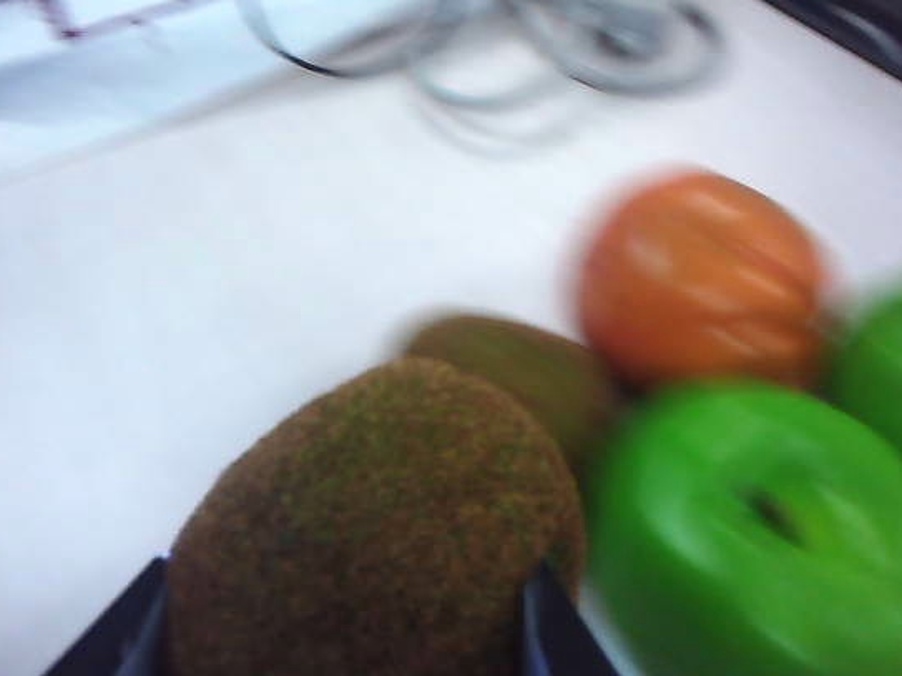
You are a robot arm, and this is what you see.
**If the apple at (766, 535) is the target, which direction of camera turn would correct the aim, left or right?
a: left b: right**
b: right

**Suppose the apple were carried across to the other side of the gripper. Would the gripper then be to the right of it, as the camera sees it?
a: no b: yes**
b: yes

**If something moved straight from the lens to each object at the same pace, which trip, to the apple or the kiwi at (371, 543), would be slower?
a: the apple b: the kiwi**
a: the apple

